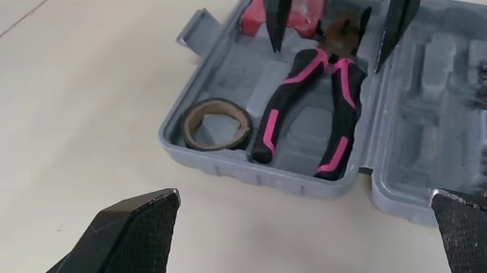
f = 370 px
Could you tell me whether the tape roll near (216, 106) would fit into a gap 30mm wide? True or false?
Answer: false
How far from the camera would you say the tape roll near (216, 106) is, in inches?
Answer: approximately 9.5in
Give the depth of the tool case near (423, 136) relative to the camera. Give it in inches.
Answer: approximately 9.1in
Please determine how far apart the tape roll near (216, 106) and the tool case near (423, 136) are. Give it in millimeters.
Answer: approximately 133mm
